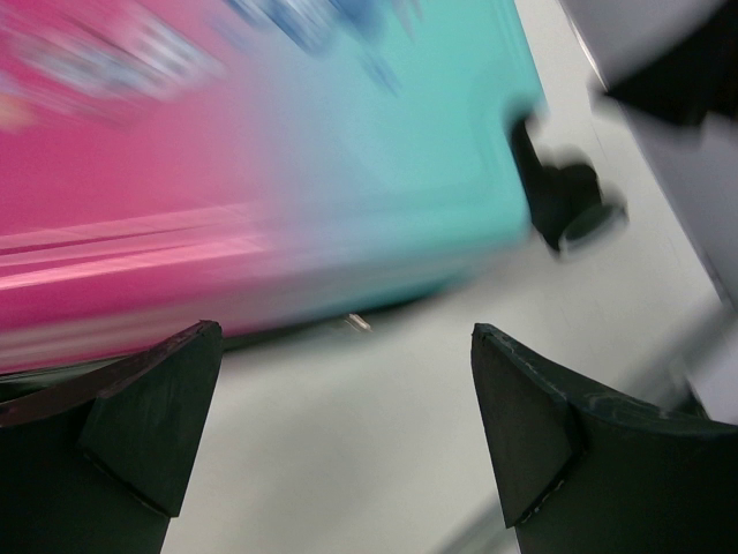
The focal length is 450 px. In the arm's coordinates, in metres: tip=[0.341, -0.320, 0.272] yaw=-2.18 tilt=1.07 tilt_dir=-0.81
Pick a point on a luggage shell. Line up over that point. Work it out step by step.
Luggage shell: pixel (231, 173)
Spot straight below the gripper: (251, 341)
Offset right in the picture ≈ -0.036 m
Offset up in the picture ≈ 0.064 m
Picture right, in the arm's axes = (cos(yaw), sin(yaw)) = (cos(-2.18), sin(-2.18)) = (-0.572, -0.820)
Picture up, in the arm's axes = (-sin(yaw), cos(yaw)) = (0.820, -0.572)
Move = offset right * picture right + offset up * picture up = -0.036 * (-0.572, -0.820) + 0.064 * (0.820, -0.572) = (0.073, -0.007) m
Target = tip + move = (0.341, -0.320) + (0.073, -0.007) = (0.414, -0.327) m
Length of the move = sqrt(0.073^2 + (-0.007)^2) = 0.073 m
Already lined up (within 0.02 m)? 0.073 >= 0.02, so no
